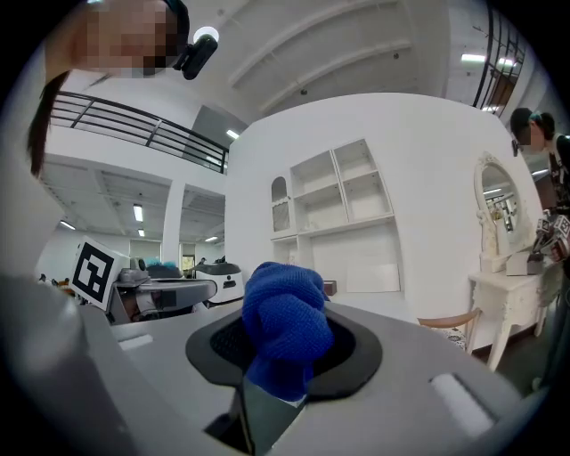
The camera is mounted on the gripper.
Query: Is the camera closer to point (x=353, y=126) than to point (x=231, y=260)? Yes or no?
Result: yes
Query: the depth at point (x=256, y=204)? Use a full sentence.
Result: The camera's distance to point (x=256, y=204) comes out to 5.7ft.
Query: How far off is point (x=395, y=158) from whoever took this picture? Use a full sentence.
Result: The camera is separated from point (x=395, y=158) by 2.8ft.
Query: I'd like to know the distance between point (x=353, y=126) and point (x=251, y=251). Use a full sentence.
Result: The distance from point (x=353, y=126) to point (x=251, y=251) is 6.1ft.
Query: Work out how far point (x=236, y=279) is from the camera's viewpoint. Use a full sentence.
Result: The camera is separated from point (x=236, y=279) by 4.8ft.
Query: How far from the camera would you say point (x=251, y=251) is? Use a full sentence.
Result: The estimated depth of point (x=251, y=251) from the camera is 5.6ft.
